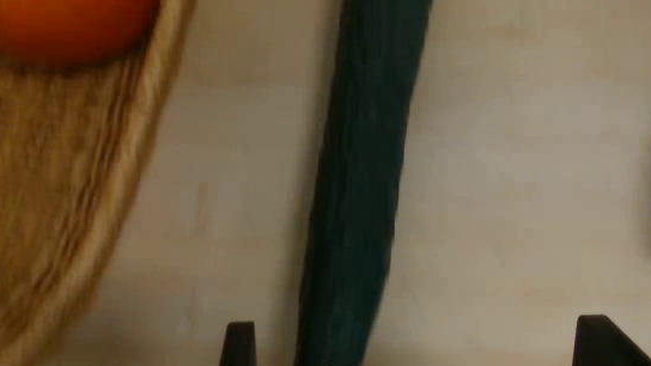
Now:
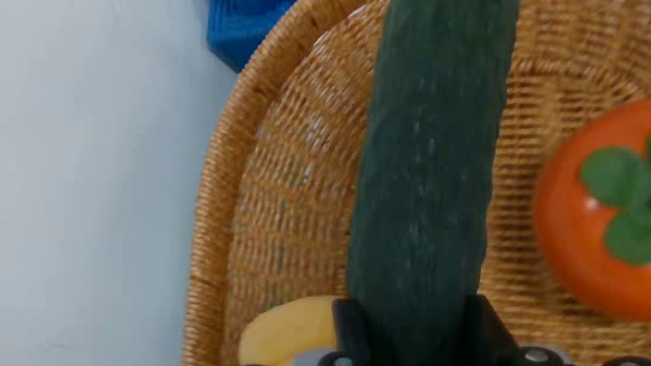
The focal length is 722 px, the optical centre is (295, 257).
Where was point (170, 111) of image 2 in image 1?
out of view
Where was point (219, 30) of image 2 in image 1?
out of view
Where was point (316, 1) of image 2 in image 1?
out of view
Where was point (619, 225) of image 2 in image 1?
out of view
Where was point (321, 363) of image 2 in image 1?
on the gripper
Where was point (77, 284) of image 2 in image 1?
out of view
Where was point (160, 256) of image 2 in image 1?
out of view
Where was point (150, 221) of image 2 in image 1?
out of view
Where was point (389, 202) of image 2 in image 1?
out of view
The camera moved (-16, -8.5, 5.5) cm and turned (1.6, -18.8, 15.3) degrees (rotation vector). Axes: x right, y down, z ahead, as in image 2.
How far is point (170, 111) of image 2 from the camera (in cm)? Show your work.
Match in image 1: out of view, so can't triangulate
Depth by eye: about 51.5 cm
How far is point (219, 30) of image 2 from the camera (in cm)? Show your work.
Match in image 1: out of view, so can't triangulate
Depth by eye: about 54.5 cm
